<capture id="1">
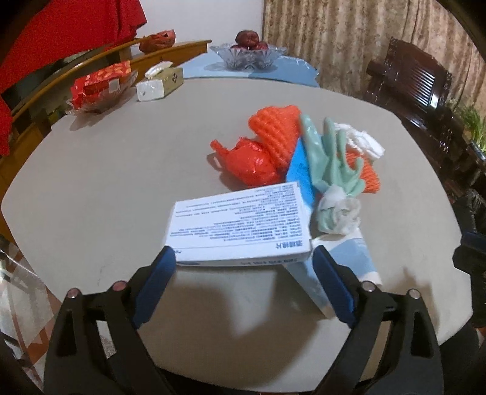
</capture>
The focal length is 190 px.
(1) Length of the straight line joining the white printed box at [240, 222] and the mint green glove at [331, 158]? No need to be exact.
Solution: approx. 13 centimetres
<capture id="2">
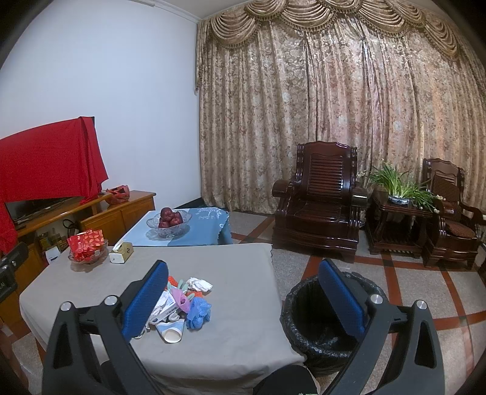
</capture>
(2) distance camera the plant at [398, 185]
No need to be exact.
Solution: approx. 131 centimetres
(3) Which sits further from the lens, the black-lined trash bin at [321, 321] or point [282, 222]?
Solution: point [282, 222]
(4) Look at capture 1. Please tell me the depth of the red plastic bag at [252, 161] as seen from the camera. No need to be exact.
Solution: approx. 18 centimetres
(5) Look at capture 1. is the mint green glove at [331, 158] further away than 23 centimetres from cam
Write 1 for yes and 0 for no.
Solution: 0
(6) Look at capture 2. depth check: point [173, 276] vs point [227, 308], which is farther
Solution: point [173, 276]
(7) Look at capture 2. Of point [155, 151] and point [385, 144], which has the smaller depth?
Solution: point [385, 144]
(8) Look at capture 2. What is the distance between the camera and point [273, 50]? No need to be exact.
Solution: approx. 187 centimetres
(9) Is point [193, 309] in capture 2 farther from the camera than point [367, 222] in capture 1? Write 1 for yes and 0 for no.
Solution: 1
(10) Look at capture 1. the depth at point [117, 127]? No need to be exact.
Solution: approx. 31 centimetres
